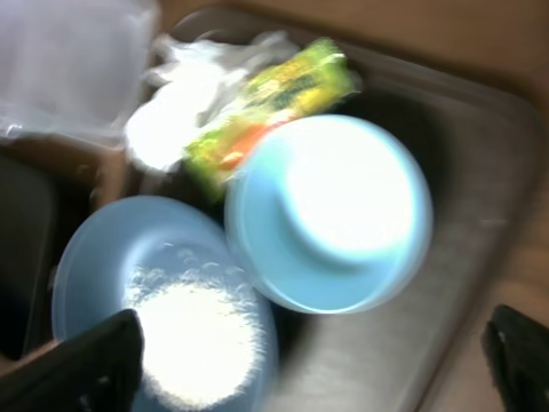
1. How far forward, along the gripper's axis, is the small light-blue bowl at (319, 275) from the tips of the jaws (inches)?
5.8in
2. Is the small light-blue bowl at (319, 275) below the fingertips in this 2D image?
no
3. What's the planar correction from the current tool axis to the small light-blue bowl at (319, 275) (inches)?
right 0.3in, down 3.3in
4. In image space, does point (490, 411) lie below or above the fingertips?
below
